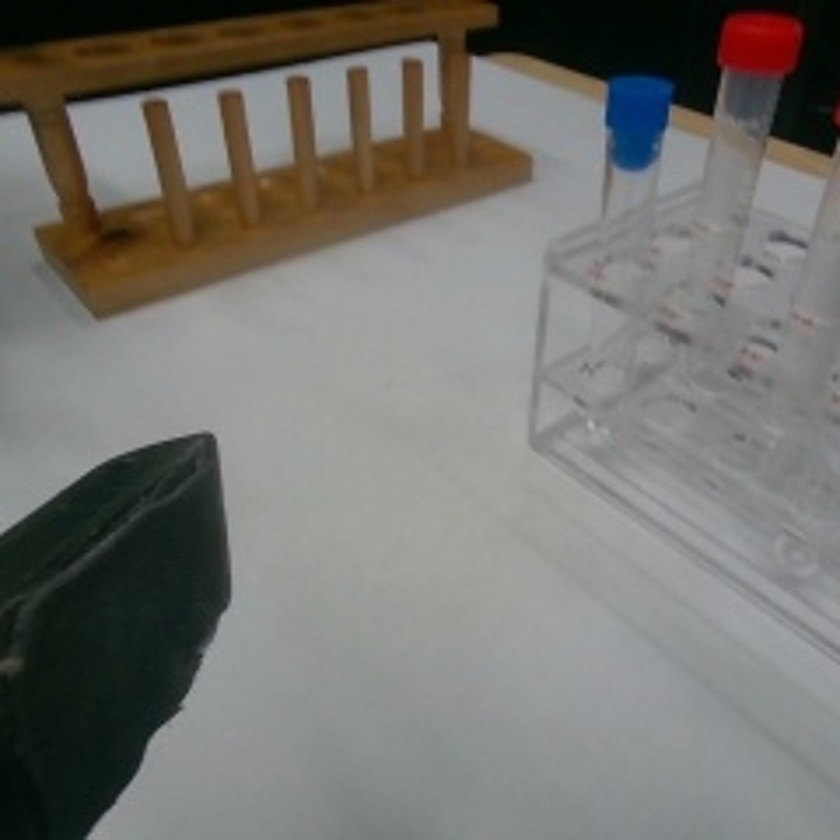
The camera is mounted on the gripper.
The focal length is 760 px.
I'm about to grab the blue cap @ (638, 96). How wide is it, in meters? Answer: 0.014 m
What's the physical length of the blue cap @ (638, 96), in meters? Answer: 0.020 m
What depth does the camera see the blue cap @ (638, 96) at, in meters? Answer: 0.182 m
